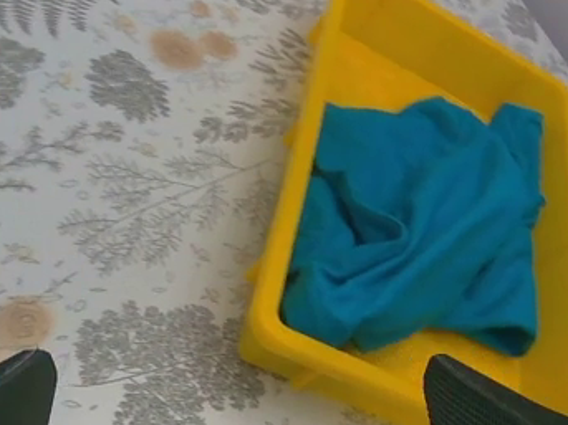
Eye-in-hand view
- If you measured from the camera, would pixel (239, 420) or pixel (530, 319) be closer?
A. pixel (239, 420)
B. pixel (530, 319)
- A
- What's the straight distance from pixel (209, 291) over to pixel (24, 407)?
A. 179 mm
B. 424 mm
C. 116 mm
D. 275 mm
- D
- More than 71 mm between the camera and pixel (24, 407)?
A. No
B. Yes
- B
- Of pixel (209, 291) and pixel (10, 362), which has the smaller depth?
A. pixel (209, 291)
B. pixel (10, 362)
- B
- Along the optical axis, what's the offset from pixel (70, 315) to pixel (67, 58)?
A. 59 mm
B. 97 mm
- B
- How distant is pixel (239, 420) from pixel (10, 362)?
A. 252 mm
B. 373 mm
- A
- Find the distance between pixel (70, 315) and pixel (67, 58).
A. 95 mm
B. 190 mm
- B
